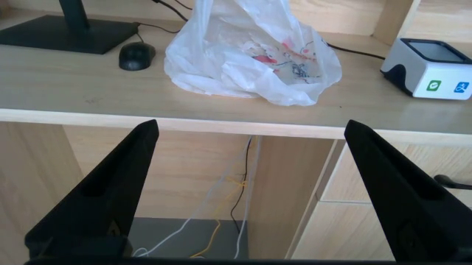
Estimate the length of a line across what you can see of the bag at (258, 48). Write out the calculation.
True size ≈ 29.4 cm
Endpoints: (175, 37), (338, 60)
Apparent size = √((338 − 175)² + (60 − 37)²) = 165 px
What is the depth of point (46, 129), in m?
0.83
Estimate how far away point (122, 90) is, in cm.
35.5
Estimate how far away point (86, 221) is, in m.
0.07
